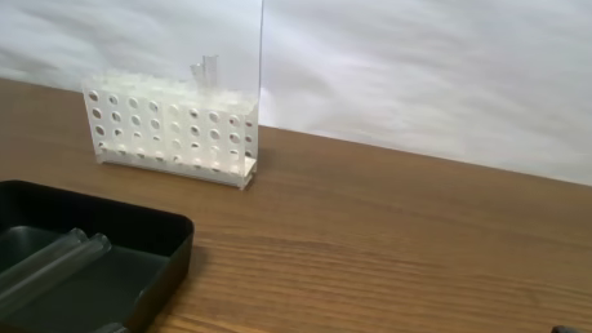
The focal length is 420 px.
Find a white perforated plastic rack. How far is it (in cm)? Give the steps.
Position in the image: (173, 127)
Opposite edges: (88, 110), (257, 141)
Size in pixels = sqrt((257 - 88)^2 + (141 - 110)^2) = 172 px
True size ≈ 19.2 cm
Distance = focal length * true size / size in pixels = 420 * 19.2 / 172 = 46.9 cm
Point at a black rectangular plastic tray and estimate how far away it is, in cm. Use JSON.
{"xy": [12, 216], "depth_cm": 36.1}
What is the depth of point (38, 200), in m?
0.36
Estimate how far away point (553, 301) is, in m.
0.39
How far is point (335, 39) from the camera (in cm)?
56.0
